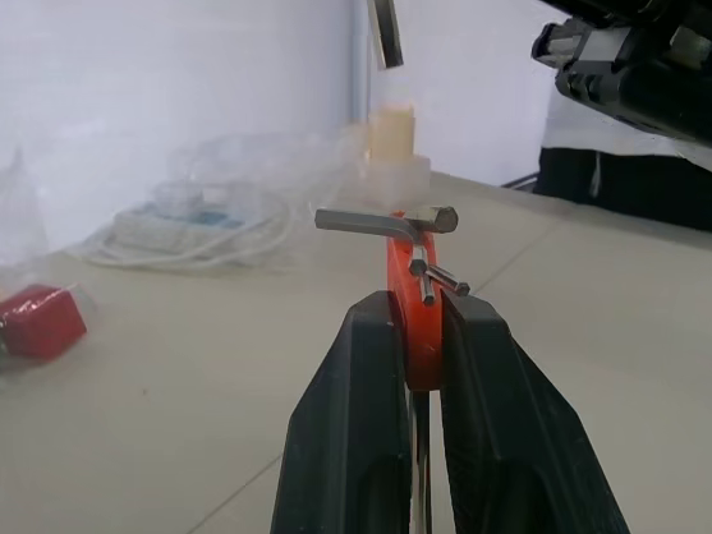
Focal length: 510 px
Between the hex key holder at pixel [412, 312] and the surface at [417, 188], the object deeper in the scene is the surface at [417, 188].
The photo places the surface at [150, 192] at a depth of 23.1 inches.
The surface at [674, 109] is at a depth of 4.1 inches.
The distance from the camera to the surface at [651, 96] comes out to 4.1 inches.
The surface at [607, 47] is at a depth of 4.2 inches.
